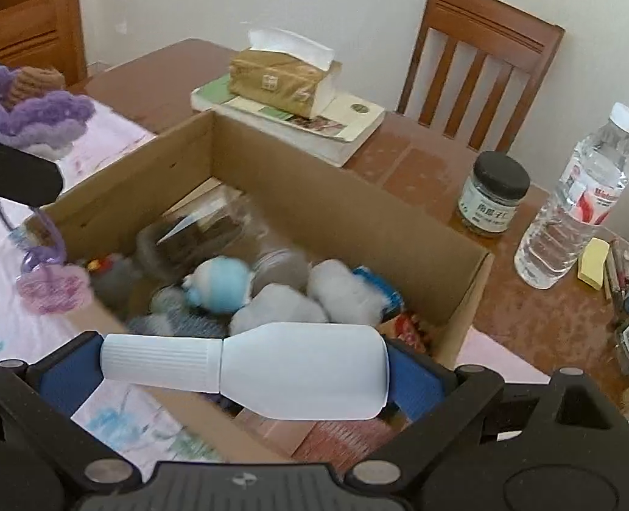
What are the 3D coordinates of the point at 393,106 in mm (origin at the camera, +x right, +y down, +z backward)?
(261, -466, -1370)

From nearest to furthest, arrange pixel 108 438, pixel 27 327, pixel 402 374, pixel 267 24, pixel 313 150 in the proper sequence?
pixel 402 374
pixel 108 438
pixel 27 327
pixel 313 150
pixel 267 24

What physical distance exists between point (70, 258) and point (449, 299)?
0.321m

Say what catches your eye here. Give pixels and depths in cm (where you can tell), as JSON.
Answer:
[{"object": "open cardboard box", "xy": [382, 214], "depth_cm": 37.4}, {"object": "white plastic bottle", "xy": [260, 369], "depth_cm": 12.6}, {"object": "pink charm", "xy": [54, 288]}]

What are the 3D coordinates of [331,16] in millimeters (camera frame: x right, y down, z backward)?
(76, -752, -1296)

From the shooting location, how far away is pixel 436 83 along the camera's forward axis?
120.7 centimetres

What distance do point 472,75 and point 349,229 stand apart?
97.1cm

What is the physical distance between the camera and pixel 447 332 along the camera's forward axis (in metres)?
0.352

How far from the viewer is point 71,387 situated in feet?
0.341

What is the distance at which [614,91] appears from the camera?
969 mm

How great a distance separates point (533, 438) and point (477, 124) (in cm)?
128.0

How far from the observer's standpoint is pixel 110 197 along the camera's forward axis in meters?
0.343

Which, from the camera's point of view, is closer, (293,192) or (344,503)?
(344,503)

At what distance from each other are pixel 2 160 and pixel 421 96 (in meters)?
1.307

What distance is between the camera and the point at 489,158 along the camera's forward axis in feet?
1.623

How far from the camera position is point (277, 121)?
56.1cm

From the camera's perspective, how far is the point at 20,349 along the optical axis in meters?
0.315

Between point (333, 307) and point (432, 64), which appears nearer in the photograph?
point (333, 307)
